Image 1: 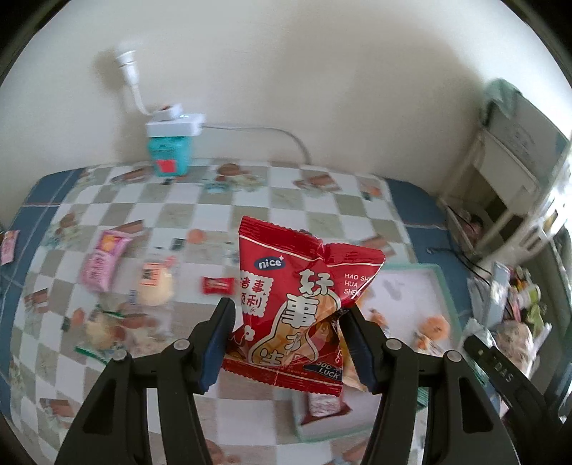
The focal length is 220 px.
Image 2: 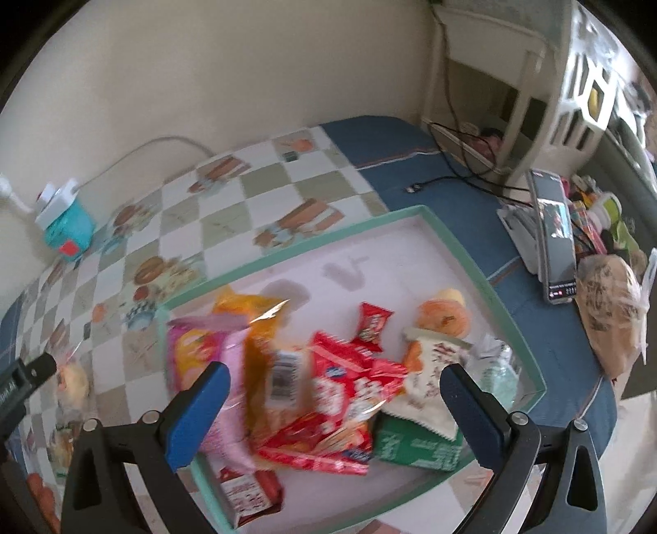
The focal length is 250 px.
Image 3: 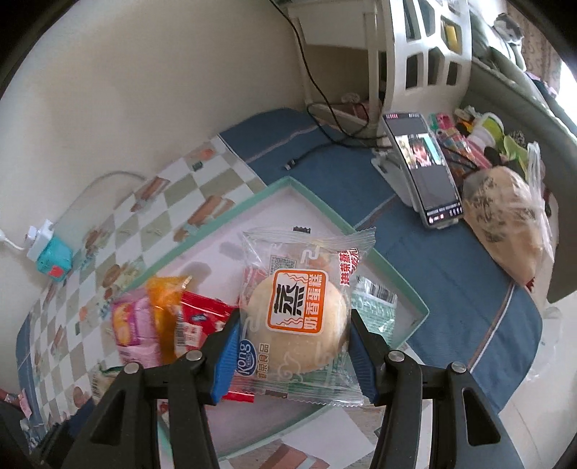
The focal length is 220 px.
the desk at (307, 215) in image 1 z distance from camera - 396 mm
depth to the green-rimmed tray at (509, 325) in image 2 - 189 mm
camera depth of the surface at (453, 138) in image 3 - 244 mm
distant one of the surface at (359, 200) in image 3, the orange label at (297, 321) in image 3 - the surface at (359, 200) in image 3
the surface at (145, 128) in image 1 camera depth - 368 mm
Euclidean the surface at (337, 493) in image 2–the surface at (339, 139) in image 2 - 463 mm
